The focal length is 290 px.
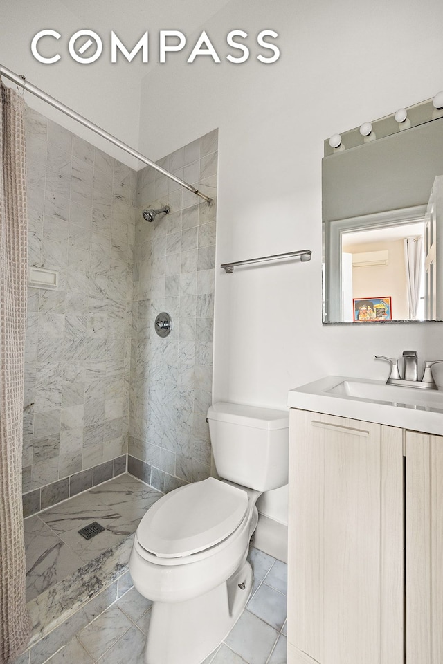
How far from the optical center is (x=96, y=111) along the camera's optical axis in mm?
1857

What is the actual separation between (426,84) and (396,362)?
1.04 metres

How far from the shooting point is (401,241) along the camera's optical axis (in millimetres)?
1103

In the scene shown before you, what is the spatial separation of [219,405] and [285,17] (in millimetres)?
1971

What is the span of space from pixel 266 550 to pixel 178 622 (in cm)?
54

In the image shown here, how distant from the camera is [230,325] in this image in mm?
1541

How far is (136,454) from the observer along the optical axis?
1.97 m

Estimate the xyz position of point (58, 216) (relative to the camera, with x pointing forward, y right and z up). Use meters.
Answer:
(1.65, -0.94, 0.67)

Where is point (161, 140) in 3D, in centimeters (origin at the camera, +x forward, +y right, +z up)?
(197, -41, 132)

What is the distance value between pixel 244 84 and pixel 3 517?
216 centimetres

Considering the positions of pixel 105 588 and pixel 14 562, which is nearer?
pixel 14 562

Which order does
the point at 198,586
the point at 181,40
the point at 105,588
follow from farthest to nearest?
the point at 181,40
the point at 105,588
the point at 198,586

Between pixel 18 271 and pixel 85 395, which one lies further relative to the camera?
pixel 85 395

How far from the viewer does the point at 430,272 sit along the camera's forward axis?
1044 mm

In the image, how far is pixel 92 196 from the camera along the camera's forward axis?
71.8 inches

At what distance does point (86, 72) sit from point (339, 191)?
180 cm

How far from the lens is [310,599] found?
31.3 inches

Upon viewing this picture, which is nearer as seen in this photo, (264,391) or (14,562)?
(14,562)

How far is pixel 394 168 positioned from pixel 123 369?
187 cm

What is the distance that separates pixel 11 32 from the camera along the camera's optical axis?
146cm

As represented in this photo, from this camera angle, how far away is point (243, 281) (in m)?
1.50

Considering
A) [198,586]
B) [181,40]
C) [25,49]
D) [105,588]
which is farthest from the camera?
[181,40]

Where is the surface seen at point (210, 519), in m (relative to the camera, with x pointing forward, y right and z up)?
(1.01, -0.04, -0.66)
